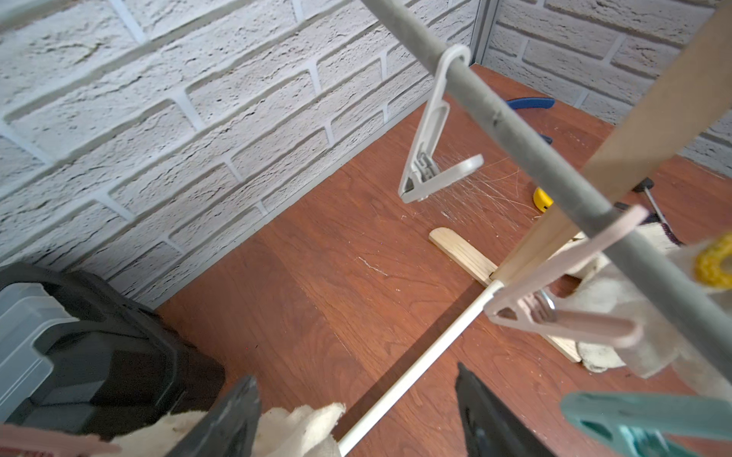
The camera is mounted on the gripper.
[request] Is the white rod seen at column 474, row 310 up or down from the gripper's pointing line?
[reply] It's down.
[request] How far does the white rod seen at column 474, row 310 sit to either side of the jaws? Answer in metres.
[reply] My estimate is 0.144m to the right.
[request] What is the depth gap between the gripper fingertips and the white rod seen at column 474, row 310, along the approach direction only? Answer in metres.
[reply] 0.187m in the pointing direction.
